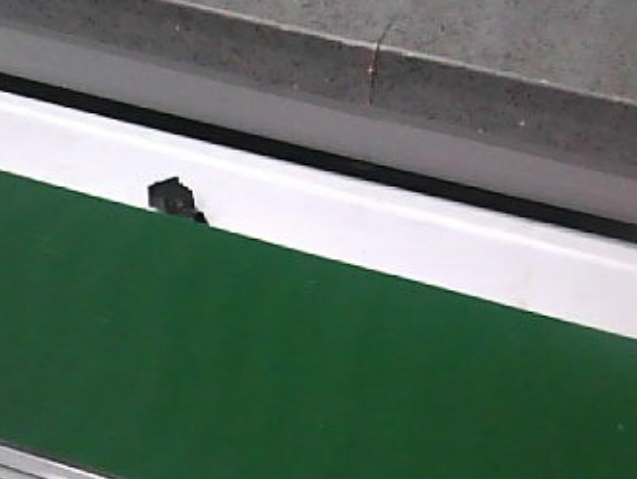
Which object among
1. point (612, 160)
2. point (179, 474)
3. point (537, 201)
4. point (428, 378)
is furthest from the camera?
point (537, 201)

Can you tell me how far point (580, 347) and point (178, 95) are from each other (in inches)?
13.01

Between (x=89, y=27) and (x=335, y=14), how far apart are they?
0.507 ft

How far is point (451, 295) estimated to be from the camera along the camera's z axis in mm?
417

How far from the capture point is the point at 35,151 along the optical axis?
604 mm

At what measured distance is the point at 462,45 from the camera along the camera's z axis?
0.558 m

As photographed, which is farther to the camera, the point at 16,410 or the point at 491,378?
the point at 491,378

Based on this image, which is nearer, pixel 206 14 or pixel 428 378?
pixel 428 378

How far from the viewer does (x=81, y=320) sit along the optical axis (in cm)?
38.4

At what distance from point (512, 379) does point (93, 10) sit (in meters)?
0.359

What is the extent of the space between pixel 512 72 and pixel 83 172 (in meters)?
0.264

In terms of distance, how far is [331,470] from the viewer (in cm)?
33.6

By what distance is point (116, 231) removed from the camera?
0.431 metres

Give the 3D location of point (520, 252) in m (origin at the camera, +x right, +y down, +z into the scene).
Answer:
(0.120, 0.008, 0.567)

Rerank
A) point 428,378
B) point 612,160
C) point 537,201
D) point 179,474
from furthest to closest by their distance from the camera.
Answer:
point 537,201 → point 612,160 → point 428,378 → point 179,474

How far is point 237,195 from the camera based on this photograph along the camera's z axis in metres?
0.586

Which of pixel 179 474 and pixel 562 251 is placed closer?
pixel 179 474

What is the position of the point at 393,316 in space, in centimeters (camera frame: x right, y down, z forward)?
(3.2, 3.3, 40.3)

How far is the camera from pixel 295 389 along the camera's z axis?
36.6 cm

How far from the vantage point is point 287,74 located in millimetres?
575

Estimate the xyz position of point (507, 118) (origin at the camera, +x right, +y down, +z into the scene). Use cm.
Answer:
(10.7, -6.9, 54.9)

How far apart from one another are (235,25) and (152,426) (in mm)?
295

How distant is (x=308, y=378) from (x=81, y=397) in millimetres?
87
